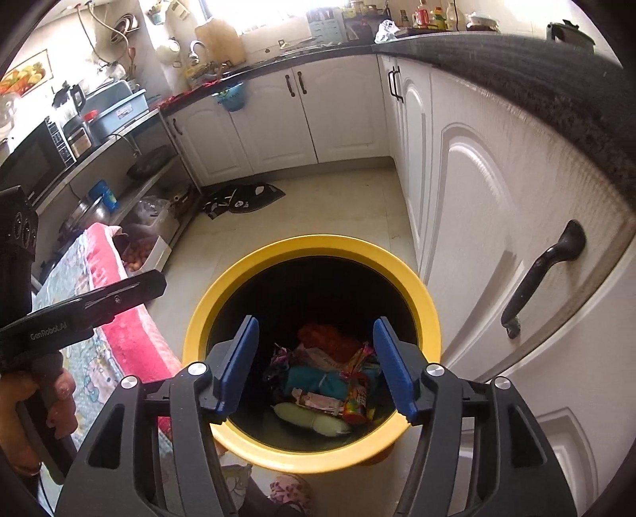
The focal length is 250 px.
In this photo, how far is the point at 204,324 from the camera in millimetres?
259

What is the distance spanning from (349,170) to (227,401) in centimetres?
142.2

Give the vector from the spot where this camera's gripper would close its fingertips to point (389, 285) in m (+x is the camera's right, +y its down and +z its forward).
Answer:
(0.083, -0.008, 0.140)

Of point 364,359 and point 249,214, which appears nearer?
point 364,359

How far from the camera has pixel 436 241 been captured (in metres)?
0.468

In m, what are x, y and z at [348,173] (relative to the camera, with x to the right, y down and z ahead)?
(0.191, -0.517, 1.367)

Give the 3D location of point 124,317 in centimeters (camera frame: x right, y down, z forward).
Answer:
(-25.0, 7.4, 23.9)

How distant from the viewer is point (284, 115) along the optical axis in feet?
3.642

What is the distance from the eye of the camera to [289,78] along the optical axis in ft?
3.102

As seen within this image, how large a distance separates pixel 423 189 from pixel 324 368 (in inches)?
18.69

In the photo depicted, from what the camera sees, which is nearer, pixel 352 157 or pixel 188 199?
pixel 352 157

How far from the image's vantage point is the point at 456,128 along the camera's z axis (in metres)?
0.250

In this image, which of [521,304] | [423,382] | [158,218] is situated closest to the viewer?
[423,382]

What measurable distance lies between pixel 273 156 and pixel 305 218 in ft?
1.559

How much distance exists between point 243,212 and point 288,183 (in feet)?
1.076

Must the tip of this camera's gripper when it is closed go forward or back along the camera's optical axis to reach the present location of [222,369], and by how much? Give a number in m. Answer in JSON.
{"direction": "back", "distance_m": 0.051}

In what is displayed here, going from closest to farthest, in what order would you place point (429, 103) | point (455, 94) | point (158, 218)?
point (455, 94) → point (429, 103) → point (158, 218)

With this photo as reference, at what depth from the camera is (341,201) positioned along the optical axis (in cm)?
121.5

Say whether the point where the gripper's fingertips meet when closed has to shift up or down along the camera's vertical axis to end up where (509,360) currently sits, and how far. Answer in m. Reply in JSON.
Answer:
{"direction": "down", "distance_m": 0.053}

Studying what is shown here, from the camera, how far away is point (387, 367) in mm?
94

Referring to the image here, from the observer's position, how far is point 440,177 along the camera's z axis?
0.379 meters

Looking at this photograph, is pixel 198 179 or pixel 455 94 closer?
pixel 455 94

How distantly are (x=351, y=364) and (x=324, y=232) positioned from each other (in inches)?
30.53

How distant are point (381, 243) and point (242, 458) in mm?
913

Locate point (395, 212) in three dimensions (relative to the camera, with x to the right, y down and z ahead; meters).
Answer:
(0.364, -0.219, 1.059)

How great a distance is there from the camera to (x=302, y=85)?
972 mm

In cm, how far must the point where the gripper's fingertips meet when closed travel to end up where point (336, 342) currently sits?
28.6
